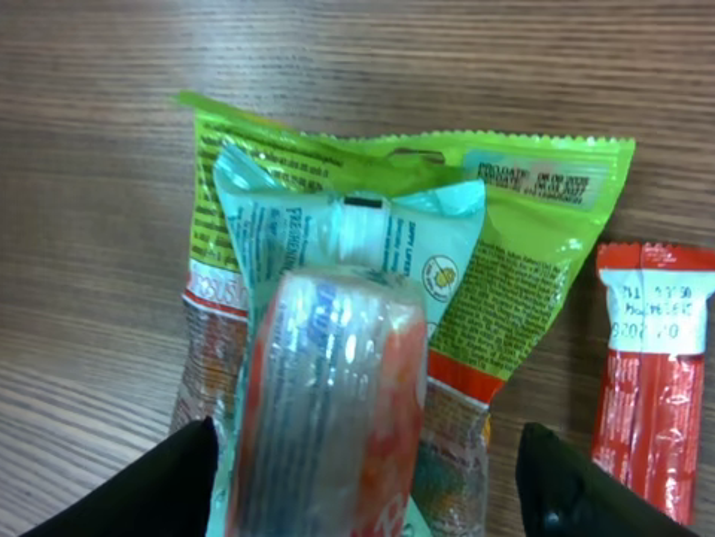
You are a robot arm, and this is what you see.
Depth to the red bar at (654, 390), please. 14.0 cm.
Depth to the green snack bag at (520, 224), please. 14.7 cm.
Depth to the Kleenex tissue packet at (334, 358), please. 9.7 cm.
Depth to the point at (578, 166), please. 13.5 cm.
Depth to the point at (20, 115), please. 22.4 cm.
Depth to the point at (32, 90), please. 22.0 cm.
